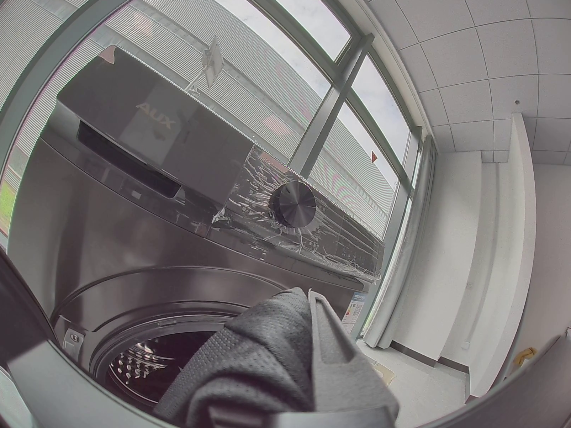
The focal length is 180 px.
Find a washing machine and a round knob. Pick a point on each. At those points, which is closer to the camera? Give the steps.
Washing machine: at (154, 224), depth ≈ 14.8 cm
Round knob: at (292, 203), depth ≈ 22.3 cm
Depths: 14.8 < 22.3
Closer: washing machine
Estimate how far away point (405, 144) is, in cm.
224.8
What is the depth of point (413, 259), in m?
1.94
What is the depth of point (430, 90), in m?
1.74
